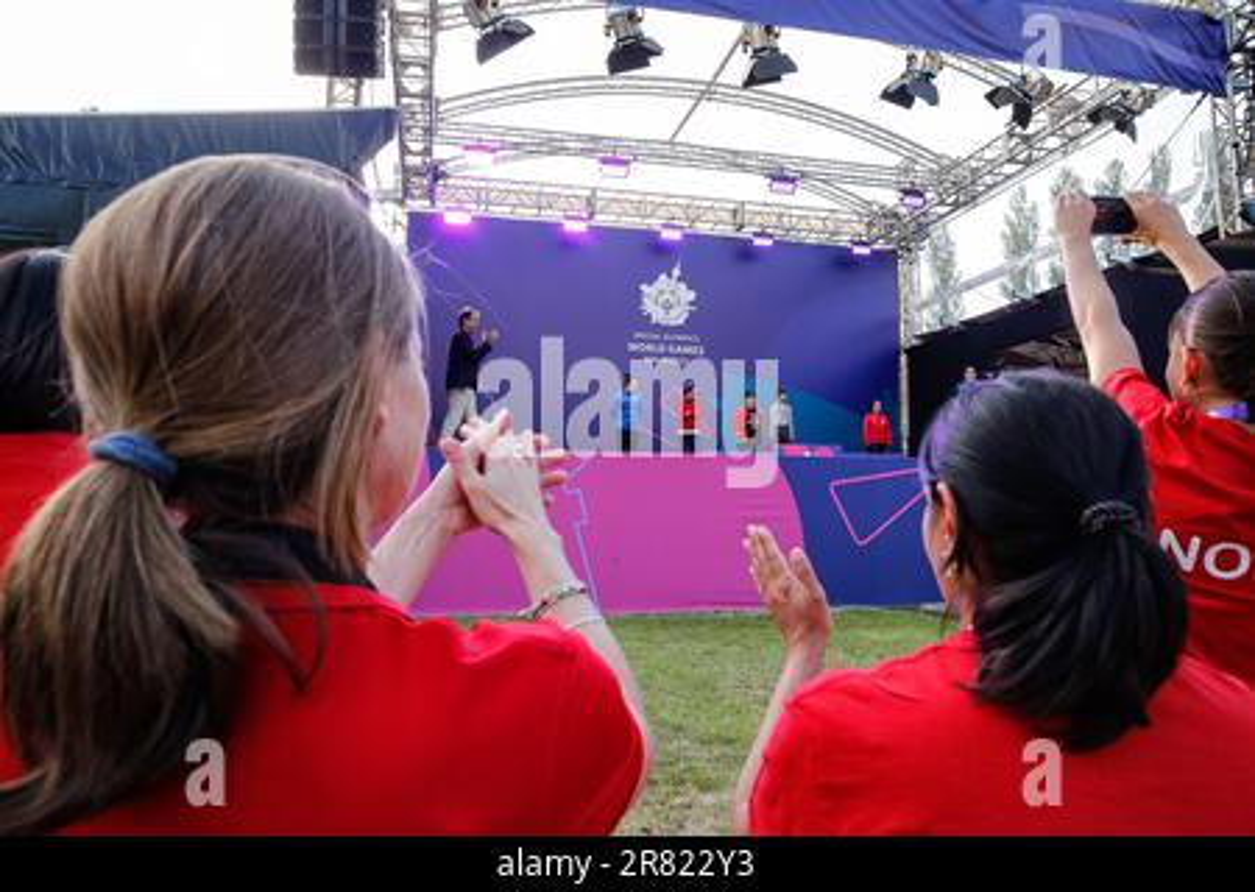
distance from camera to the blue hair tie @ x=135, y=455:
704mm
